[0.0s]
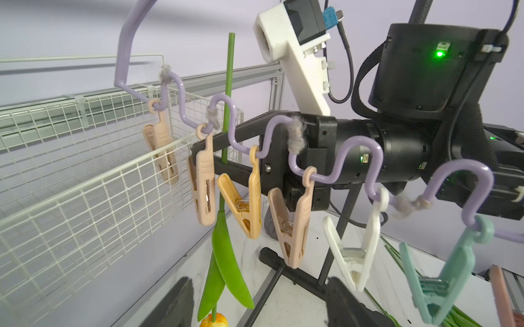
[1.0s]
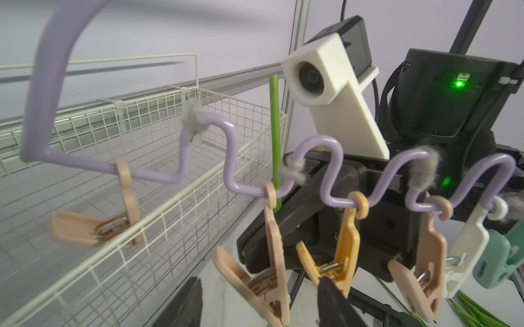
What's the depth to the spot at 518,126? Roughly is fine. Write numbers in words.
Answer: Fifty centimetres.
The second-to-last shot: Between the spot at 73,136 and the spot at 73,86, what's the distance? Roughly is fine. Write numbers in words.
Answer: Six centimetres.
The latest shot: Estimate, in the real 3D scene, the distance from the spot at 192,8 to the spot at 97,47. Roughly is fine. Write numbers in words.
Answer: Fourteen centimetres.
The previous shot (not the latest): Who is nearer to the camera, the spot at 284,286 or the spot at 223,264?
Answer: The spot at 223,264.
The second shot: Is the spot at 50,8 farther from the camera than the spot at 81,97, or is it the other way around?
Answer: The spot at 81,97.
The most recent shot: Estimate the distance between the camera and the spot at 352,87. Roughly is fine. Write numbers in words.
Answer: Thirteen centimetres.
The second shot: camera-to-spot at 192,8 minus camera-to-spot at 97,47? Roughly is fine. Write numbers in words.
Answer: Nine centimetres.
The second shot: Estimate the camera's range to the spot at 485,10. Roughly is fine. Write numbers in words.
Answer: Twenty-three centimetres.
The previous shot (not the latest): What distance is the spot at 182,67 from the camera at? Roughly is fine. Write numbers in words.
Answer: Thirty-nine centimetres.
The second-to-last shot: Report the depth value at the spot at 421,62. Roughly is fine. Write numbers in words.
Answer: Fifteen centimetres.
